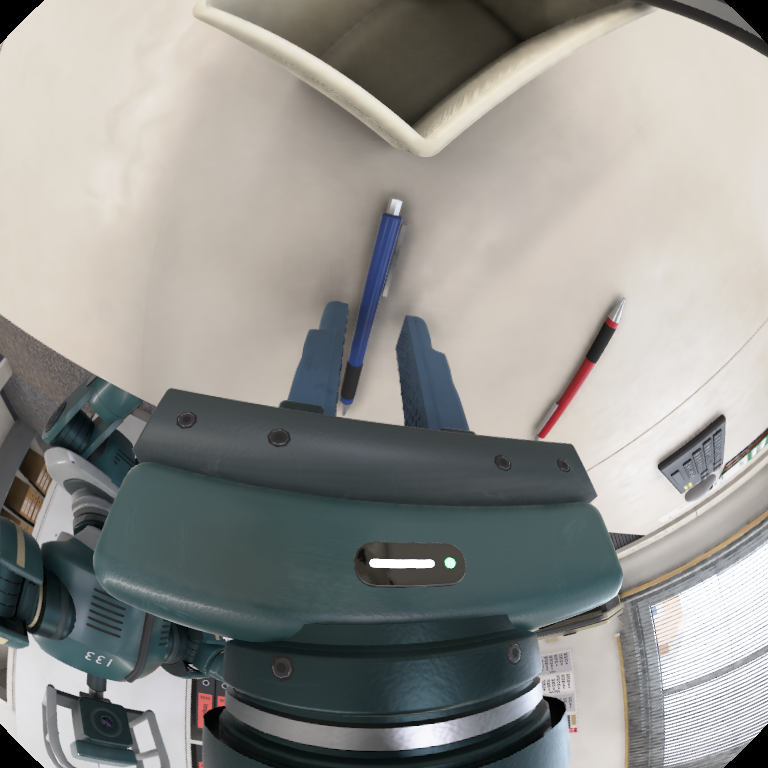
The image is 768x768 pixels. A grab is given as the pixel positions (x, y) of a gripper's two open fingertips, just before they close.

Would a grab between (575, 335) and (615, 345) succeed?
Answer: Yes

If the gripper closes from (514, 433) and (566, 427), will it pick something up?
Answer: No

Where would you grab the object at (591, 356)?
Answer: [[560, 376], [589, 379]]

